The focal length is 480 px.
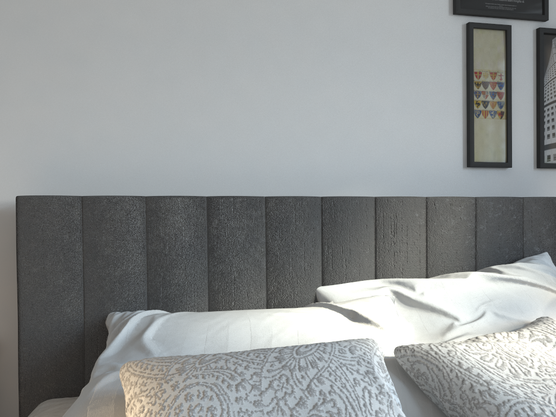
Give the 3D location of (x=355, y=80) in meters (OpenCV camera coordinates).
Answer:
(0.26, -0.46, 1.62)

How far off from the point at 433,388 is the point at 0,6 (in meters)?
1.54

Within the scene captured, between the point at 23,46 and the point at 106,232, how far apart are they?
63cm

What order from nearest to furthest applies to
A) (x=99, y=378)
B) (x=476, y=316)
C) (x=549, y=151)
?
(x=99, y=378) < (x=476, y=316) < (x=549, y=151)

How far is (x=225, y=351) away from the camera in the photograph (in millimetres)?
1096

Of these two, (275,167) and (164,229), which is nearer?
(164,229)

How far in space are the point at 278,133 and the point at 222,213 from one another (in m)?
0.36

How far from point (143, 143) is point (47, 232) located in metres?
0.39

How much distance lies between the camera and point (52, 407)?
3.87 feet

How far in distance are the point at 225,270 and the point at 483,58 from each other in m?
1.17

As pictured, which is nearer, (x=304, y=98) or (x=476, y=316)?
(x=476, y=316)

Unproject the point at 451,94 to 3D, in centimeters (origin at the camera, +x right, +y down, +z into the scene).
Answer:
(61, -43, 168)

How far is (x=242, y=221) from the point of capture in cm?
138

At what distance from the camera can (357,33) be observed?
161cm

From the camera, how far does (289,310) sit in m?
1.25

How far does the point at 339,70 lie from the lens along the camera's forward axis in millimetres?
1604

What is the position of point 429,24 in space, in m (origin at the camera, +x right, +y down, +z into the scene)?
(0.52, -0.67, 1.66)

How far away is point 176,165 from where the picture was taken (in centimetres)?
151

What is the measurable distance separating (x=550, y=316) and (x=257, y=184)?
35.9 inches

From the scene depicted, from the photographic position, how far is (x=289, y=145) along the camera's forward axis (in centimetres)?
158

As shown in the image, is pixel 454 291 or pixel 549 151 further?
pixel 549 151

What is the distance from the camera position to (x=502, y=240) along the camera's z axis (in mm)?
1536

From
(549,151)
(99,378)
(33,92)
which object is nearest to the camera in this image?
(99,378)
